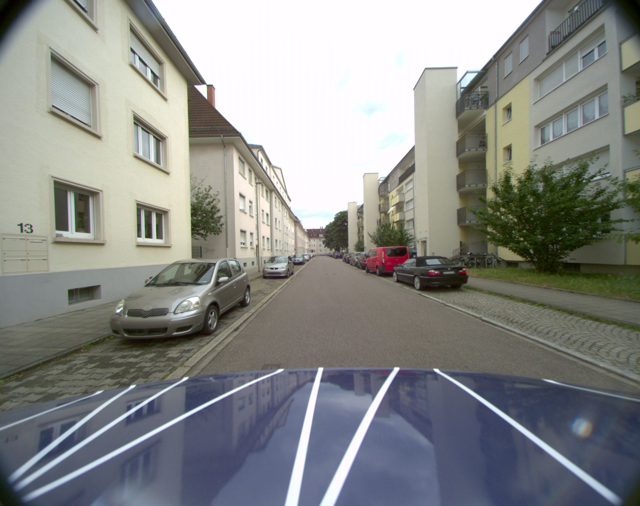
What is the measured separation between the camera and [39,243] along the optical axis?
5087 mm

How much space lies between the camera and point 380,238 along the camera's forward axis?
34.5 m

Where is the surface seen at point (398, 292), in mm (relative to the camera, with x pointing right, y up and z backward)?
(3247, -1543, -9469)

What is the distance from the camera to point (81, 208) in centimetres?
689

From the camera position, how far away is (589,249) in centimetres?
1083

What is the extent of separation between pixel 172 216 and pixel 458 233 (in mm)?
19674

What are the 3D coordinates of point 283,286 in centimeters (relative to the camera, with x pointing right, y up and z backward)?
(-193, -159, -1141)

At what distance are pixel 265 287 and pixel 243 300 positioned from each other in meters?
3.78

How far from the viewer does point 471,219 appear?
63.7 feet

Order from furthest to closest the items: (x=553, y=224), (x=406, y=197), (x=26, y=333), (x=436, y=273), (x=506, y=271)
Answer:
(x=406, y=197)
(x=506, y=271)
(x=553, y=224)
(x=436, y=273)
(x=26, y=333)

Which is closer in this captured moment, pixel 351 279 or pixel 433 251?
pixel 351 279

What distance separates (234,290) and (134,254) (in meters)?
4.72

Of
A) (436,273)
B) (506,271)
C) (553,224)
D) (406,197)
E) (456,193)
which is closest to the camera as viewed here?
(436,273)

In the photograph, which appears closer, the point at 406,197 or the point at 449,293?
the point at 449,293

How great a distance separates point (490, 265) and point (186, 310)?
53.6 feet

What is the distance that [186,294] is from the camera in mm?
4429

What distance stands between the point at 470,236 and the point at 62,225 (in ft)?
78.2

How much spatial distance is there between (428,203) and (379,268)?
8.16m

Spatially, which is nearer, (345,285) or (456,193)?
(345,285)

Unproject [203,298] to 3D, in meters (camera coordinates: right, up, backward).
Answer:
(-2.28, -0.82, -4.35)

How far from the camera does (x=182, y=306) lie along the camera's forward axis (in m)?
3.99

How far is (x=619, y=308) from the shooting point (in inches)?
222

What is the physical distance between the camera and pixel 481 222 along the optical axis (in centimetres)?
1119
